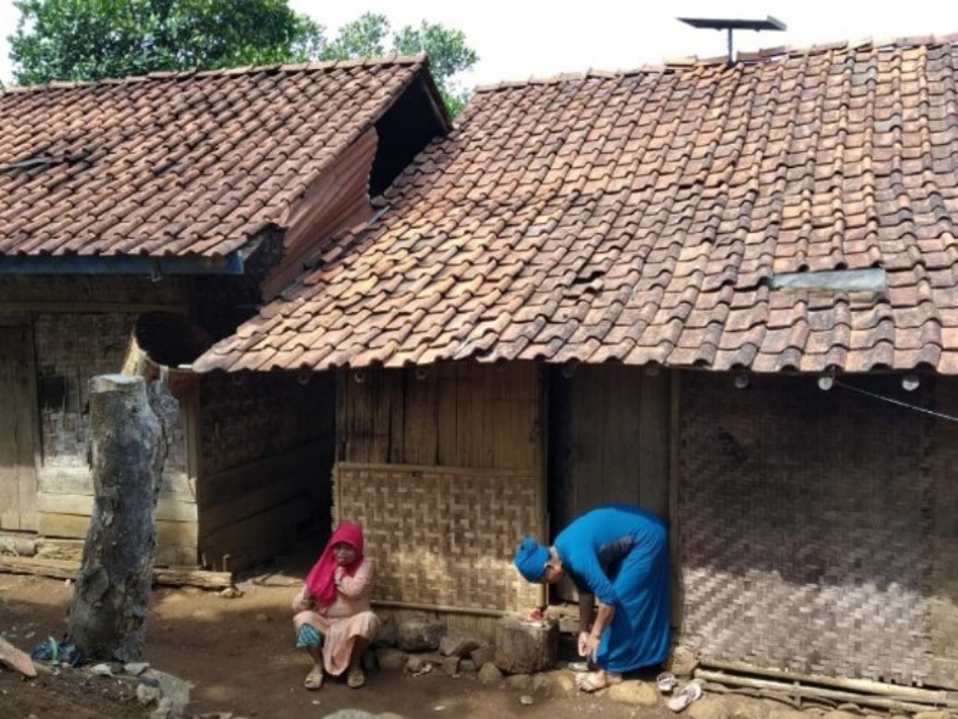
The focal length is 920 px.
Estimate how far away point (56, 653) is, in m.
5.367
